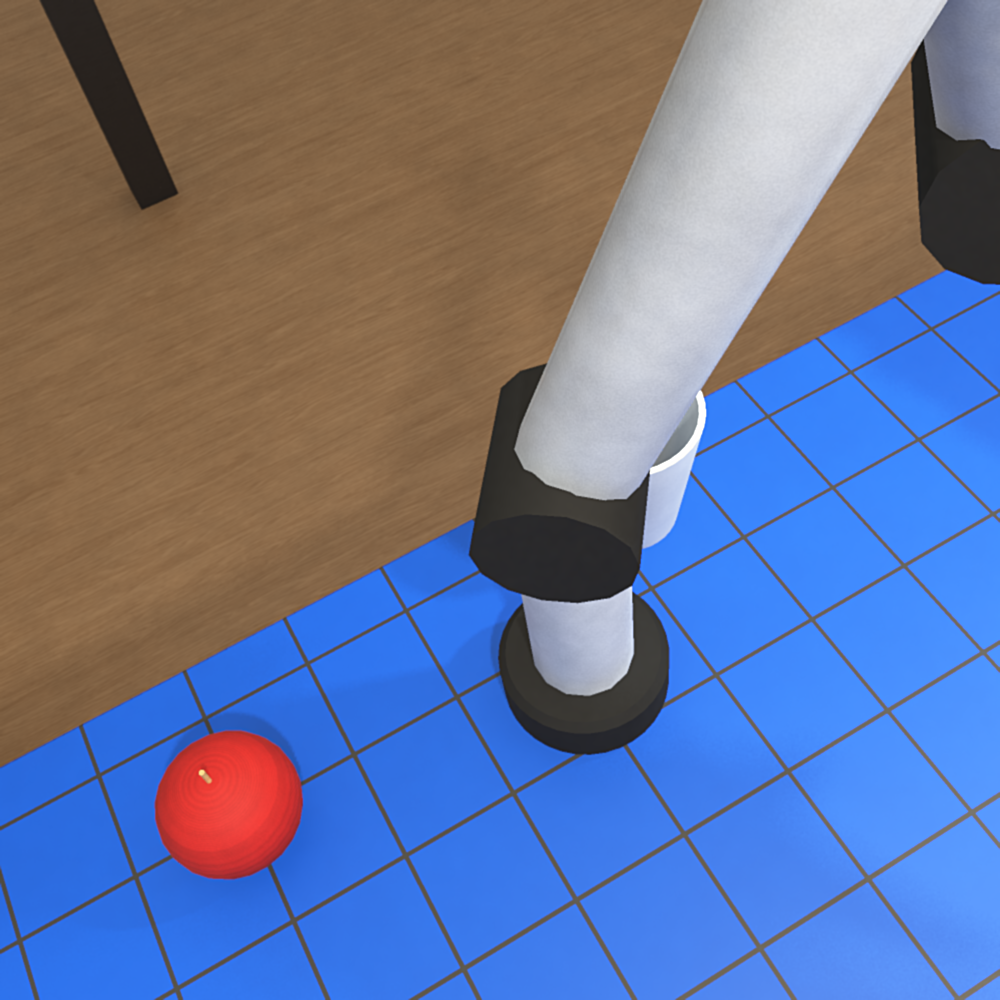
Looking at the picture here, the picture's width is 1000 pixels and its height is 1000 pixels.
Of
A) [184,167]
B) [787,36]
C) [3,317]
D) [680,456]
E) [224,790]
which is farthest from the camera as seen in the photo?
[184,167]

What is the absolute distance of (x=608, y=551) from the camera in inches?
16.40

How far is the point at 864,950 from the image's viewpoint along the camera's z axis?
509mm

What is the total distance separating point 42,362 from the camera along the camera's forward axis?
71.46 inches

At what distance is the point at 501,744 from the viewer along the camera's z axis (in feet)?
1.901

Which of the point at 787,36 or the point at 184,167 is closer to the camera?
the point at 787,36

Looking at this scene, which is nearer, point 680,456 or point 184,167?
point 680,456

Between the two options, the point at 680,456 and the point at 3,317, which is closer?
the point at 680,456

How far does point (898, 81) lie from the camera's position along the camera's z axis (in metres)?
1.962

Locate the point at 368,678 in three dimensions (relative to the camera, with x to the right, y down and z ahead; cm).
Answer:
(-6.9, 9.3, 60.7)

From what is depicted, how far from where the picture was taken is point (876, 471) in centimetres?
64.4

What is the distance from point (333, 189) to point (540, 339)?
0.502 metres

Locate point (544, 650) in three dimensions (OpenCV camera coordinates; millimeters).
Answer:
(20, 68, 526)

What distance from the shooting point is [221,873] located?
52.2 cm

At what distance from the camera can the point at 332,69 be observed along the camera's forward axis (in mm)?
2148

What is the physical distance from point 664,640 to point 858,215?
4.651 ft

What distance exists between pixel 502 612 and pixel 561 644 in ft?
0.374

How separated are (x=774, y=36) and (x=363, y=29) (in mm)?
2134

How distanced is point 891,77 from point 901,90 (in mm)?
1881

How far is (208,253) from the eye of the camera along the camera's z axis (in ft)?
6.270

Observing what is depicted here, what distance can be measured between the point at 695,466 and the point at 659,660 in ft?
0.471

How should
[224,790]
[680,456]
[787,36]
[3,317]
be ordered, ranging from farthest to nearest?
[3,317], [680,456], [224,790], [787,36]

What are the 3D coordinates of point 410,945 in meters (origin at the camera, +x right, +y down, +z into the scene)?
(-0.041, 0.203, 0.531)
